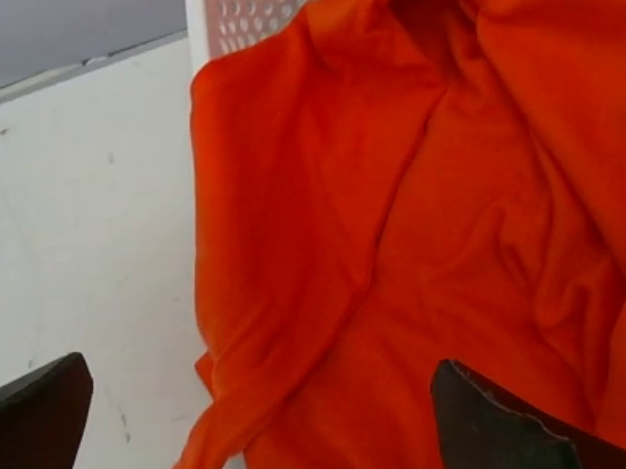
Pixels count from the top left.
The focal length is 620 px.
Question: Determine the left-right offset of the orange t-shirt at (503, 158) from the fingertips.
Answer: 3.7in to the right to line up with the orange t-shirt at (503, 158).

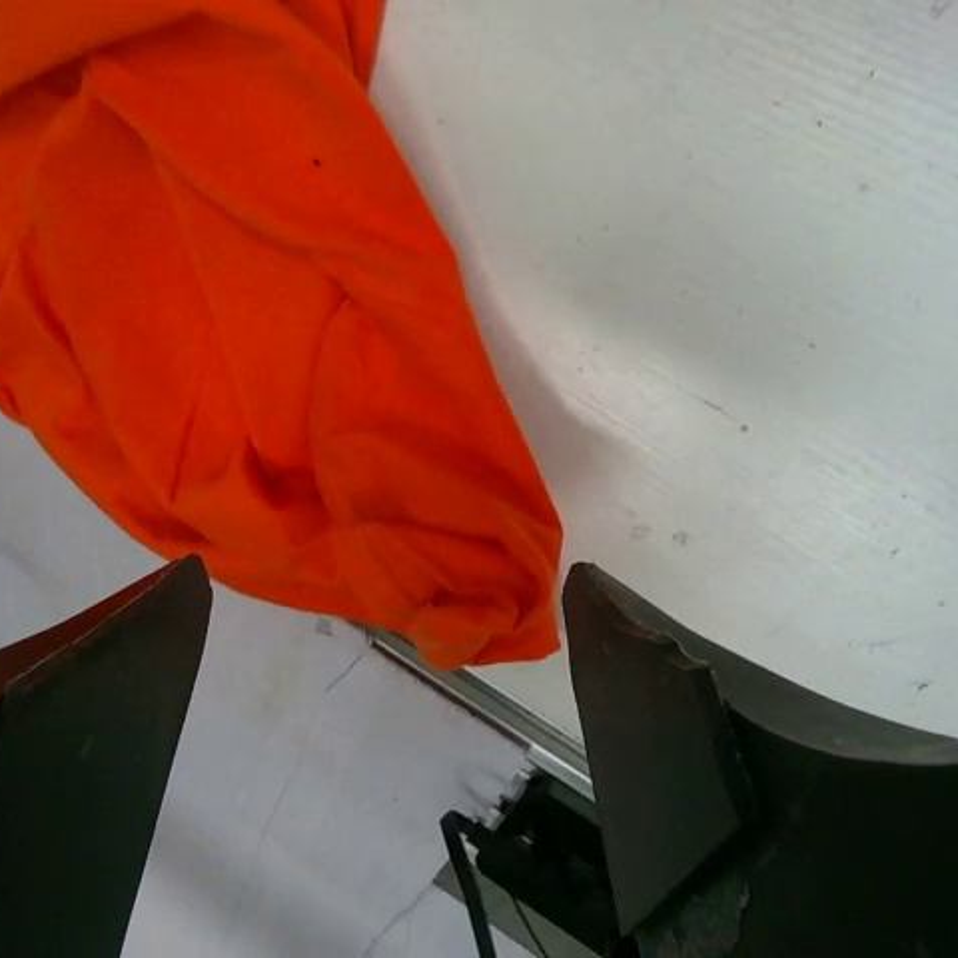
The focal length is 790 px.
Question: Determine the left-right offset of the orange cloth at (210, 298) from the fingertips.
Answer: 3.2in to the left to line up with the orange cloth at (210, 298).

